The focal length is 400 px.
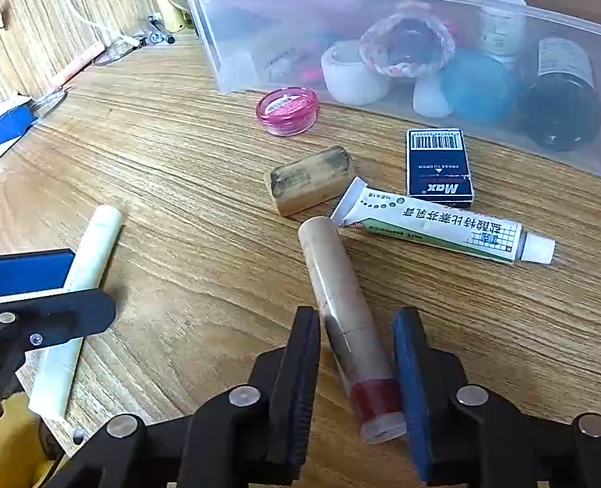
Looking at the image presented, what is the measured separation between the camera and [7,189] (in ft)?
0.87

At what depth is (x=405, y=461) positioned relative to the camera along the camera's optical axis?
0.10 m

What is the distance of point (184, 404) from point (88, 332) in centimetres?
5.3

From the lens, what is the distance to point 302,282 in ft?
0.49

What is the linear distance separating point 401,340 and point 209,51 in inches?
8.74

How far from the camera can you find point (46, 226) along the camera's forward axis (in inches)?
8.49

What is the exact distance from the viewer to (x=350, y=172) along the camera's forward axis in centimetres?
17.1

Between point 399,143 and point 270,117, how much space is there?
0.231 feet

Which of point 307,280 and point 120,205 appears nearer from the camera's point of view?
point 307,280

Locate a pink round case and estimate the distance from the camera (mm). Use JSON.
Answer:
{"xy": [287, 109], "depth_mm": 212}

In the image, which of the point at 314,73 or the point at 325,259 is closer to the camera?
the point at 325,259

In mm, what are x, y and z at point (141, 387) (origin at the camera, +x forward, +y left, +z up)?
(135, 60, -53)

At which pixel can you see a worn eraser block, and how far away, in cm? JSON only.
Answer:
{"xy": [307, 178], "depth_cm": 17.1}

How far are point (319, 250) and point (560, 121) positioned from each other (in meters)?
0.12

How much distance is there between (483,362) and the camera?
0.11 m

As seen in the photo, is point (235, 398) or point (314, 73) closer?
point (235, 398)

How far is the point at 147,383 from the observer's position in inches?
5.36

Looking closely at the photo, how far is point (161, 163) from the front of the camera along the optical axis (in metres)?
0.23

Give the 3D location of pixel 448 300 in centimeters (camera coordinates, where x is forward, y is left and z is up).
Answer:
(13.2, -5.1, -2.0)

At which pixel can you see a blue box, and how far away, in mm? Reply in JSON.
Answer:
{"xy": [437, 168], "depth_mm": 163}

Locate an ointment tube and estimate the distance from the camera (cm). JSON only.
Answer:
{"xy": [437, 225], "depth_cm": 13.8}
